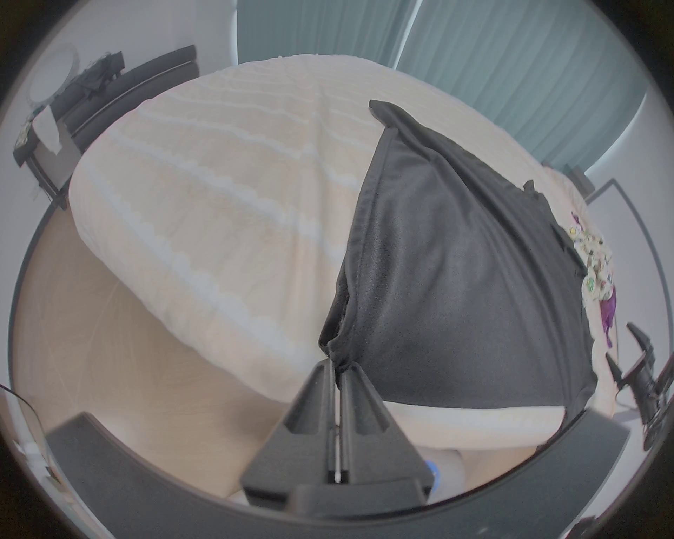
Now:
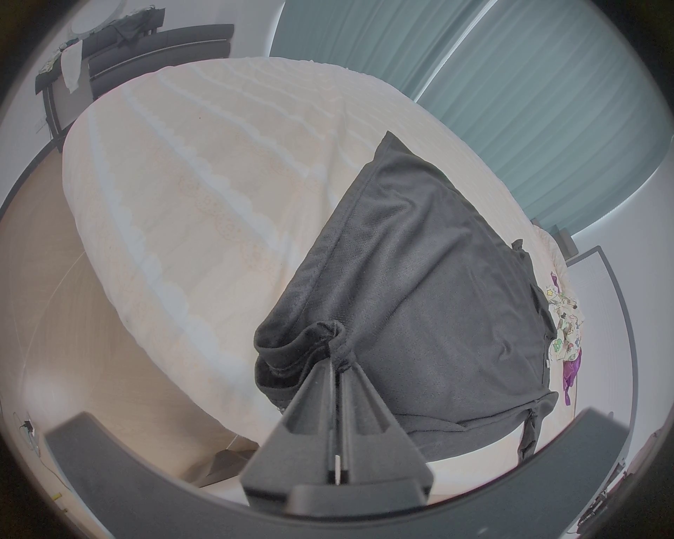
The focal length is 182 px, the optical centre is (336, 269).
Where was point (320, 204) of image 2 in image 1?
[317, 178]
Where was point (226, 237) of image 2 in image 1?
[240, 223]
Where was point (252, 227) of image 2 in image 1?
[261, 210]
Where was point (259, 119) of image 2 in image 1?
[246, 121]
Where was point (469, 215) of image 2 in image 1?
[472, 165]
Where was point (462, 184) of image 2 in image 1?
[457, 136]
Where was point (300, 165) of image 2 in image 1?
[292, 150]
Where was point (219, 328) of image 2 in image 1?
[248, 297]
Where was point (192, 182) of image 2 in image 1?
[201, 187]
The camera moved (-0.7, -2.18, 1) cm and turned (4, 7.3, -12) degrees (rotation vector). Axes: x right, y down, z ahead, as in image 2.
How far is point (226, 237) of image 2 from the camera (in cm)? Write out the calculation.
Match in image 1: (240, 223)
Lens distortion: too large to triangulate
Depth by eye ≈ 11.3 cm
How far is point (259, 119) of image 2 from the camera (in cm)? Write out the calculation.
Match in image 1: (246, 121)
Lens distortion: too large to triangulate
Depth by eye ≈ 18.0 cm
